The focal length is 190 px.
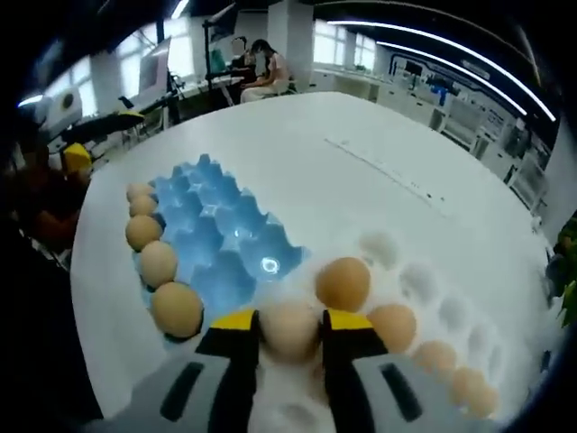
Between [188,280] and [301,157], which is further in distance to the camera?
[301,157]

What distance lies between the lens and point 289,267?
149 millimetres

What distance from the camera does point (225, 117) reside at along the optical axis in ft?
1.597

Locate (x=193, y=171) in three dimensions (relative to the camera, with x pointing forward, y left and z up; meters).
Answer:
(0.250, 0.146, 0.077)

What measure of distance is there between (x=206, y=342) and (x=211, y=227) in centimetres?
12.5

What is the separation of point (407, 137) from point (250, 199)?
515 millimetres

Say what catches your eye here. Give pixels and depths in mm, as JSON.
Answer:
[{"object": "blue egg tray", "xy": [219, 249], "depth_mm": 151}, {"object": "white tray", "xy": [424, 285], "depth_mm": 135}, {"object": "pale egg", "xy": [290, 327], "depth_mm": 97}]

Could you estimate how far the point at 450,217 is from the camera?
22.7 cm

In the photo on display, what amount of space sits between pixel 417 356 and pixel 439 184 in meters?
0.337

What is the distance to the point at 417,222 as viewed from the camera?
218mm

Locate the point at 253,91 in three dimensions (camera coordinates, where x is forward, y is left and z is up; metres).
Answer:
(1.631, 0.394, 1.400)

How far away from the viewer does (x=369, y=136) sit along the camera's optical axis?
40.4 centimetres

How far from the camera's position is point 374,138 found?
399mm

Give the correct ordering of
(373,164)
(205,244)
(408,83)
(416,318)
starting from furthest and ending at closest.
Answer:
(408,83), (373,164), (205,244), (416,318)

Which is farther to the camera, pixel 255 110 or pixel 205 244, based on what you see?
pixel 255 110

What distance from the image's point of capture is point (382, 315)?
10.7cm

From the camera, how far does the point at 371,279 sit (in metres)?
0.138

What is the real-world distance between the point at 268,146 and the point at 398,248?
0.946 ft
